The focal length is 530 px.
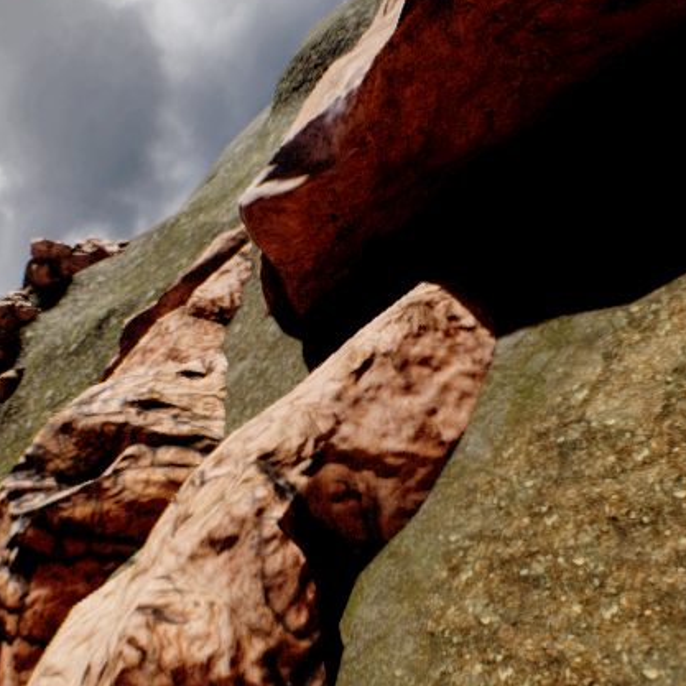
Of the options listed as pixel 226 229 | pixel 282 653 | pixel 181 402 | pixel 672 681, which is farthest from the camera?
pixel 226 229

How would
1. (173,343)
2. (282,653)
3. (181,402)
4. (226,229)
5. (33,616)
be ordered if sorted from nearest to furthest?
(282,653) < (33,616) < (181,402) < (173,343) < (226,229)

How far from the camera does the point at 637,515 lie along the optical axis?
8.80m

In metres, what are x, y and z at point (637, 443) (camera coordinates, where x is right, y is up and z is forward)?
(5.76, -1.97, 9.67)

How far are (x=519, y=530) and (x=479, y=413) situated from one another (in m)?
3.65

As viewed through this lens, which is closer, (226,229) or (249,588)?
(249,588)

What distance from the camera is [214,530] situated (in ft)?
41.9

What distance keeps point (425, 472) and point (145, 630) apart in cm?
735

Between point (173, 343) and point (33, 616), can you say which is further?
point (173, 343)

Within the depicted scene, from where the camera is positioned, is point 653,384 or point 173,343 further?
point 173,343

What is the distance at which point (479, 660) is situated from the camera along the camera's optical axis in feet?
29.8

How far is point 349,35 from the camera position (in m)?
55.5

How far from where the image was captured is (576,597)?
861cm

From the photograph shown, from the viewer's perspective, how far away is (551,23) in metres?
16.9

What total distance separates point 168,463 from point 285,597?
12.5m

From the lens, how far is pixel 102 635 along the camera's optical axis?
14.6 meters

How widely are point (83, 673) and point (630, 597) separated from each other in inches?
517

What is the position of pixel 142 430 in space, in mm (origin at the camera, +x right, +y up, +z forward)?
(-8626, -3910, 23428)

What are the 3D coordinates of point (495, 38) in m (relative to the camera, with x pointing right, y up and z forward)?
(4.90, 9.48, 17.36)

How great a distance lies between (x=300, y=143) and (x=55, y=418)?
16017mm

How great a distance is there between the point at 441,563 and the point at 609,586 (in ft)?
12.3

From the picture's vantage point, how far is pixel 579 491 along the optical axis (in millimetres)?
9932

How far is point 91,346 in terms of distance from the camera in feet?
179
